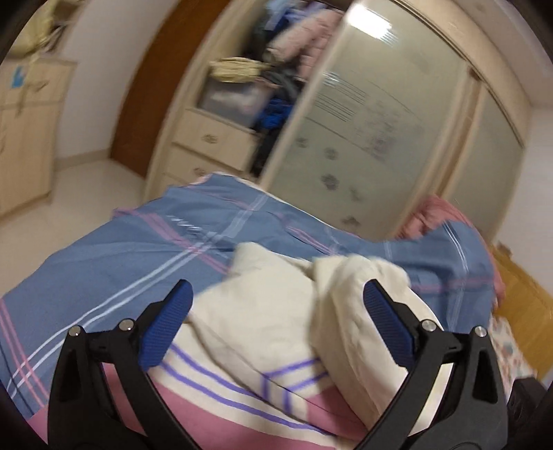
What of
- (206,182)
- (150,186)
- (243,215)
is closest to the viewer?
(243,215)

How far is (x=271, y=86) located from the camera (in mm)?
892

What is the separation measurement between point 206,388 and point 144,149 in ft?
5.853

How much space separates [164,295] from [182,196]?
0.337 metres

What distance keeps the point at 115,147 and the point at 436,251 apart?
7.714ft

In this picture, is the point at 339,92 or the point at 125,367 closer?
the point at 125,367

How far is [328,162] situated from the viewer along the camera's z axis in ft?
3.169

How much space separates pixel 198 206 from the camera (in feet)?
1.619

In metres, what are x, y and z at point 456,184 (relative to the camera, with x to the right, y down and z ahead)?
(1.101, -0.219, 0.946)

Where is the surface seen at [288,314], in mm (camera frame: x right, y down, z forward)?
(11, 96, 203)

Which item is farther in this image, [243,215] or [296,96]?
[296,96]

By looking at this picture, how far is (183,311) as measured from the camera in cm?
9.8

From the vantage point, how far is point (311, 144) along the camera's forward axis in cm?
93.8

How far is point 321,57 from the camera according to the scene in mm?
776

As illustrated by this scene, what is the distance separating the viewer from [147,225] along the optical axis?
32.1cm

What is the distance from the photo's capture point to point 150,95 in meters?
1.263

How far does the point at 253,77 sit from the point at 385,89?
662 mm

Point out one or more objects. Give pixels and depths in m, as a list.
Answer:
- cream-white garment [276,311]: 0.203 m
